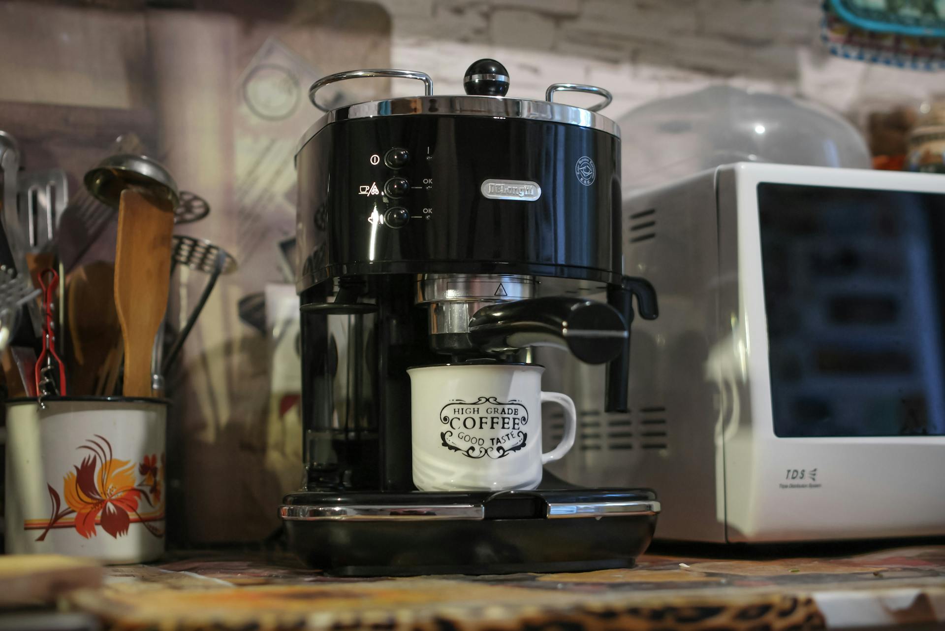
the white ceramic mug seen at (x=481, y=426) measured width = 8 centimeters
the wooden spatula seen at (x=141, y=281) distance from lens = 108 centimeters
the chrome trim band seen at (x=466, y=109) z distance from camera = 96 centimeters
longer object the drip tray vs the chrome trim band seen at (x=466, y=109) = the drip tray
viewer distance to the portafilter handle seen at (x=552, y=326) = 86 centimeters
grip width for the portafilter handle seen at (x=552, y=326) = 3 centimeters
